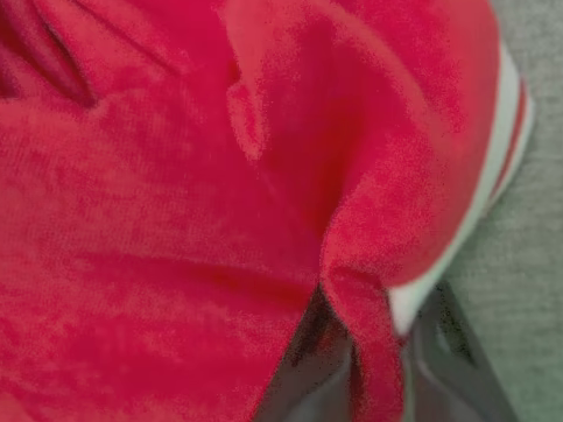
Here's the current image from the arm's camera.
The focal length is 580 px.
Q: i need the depth for the garment at (x=13, y=218)
A: 11.6 cm
Q: Tell me how far into the scene point (x=170, y=194) sits, measured from the camera.
A: 10.7 cm
Q: distance camera point (x=13, y=58)
A: 12.1 cm
Q: Say how far the garment at (x=13, y=218) is from point (x=556, y=396).
A: 10.5 cm
Q: How far away from the viewer does point (x=196, y=102) sit?
A: 10.8 cm
Q: I'd like the distance from the camera to point (x=84, y=85).
A: 11.8 cm
Q: What distance separates point (x=542, y=51) from the camera?
A: 9.6 cm
